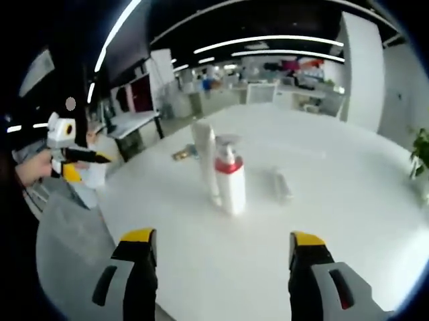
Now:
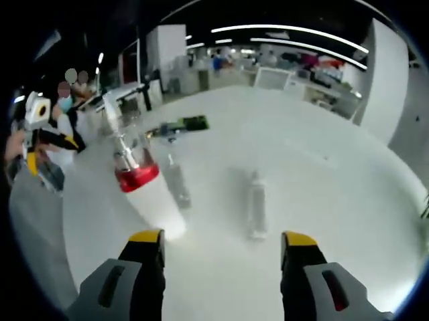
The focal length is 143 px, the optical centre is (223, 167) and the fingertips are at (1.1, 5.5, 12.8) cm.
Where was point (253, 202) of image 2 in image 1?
[278, 183]
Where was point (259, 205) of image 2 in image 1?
[283, 183]
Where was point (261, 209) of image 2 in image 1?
[285, 185]
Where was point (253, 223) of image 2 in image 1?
[282, 194]
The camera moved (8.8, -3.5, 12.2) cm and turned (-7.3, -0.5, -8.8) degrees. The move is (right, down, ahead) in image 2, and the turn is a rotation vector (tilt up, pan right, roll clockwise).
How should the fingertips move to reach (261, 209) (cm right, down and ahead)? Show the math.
In image 1: (285, 185)
Lens distortion: small
With the camera's turn undone = (285, 185) rotated by (7.3, 0.5, 8.8) degrees = (284, 176)
Parallax in y = 176 - 209 = -33 px
Pixels from centre = 176 - 167 = 9 px
Depth = (focal length * move down - pixels from centre * move ahead) / parallax = (143 * (-3.5) - 9 * 12.2) / (-33) = (-500.5 - 109.8) / (-33) = -610.3 / (-33) = 18.5 cm
Right of the camera ≈ 5.3 cm
Down from the camera ≈ 5.8 cm
Offset = (right, down, depth) - fingertips = (5.3, 5.8, 18.5) - (1.1, 5.5, 12.8) = (4.2, 0.3, 5.7) cm
Between the fingers? no
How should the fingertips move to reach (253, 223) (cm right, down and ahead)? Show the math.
In image 1: (282, 194)
Lens distortion: small
With the camera's turn undone = (282, 194) rotated by (7.3, 0.5, 8.8) degrees = (279, 184)
Parallax in y = 184 - 223 = -39 px
Pixels from centre = 184 - 167 = 17 px
Depth = (focal length * move down - pixels from centre * move ahead) / parallax = (143 * (-3.5) - 17 * 12.2) / (-39) = (-500.5 - 207.4) / (-39) = -707.9 / (-39) = 18.2 cm
Right of the camera ≈ 4.2 cm
Down from the camera ≈ 7.7 cm
Offset = (right, down, depth) - fingertips = (4.2, 7.7, 18.2) - (1.1, 5.5, 12.8) = (3.1, 2.2, 5.4) cm
Between the fingers? no
